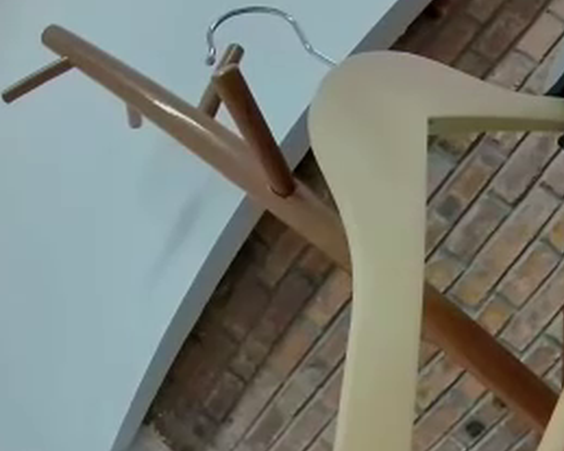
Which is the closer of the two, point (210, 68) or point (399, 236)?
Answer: point (399, 236)
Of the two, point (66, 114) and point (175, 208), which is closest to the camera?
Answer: Point (175, 208), it seems.
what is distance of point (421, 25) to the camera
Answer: Roughly 526 millimetres.
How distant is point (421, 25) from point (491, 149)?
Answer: I get 248 millimetres.
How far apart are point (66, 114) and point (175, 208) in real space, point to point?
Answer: Best guess: 320 millimetres.
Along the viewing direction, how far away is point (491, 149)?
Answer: Point (491, 149) sits about 469 millimetres away.
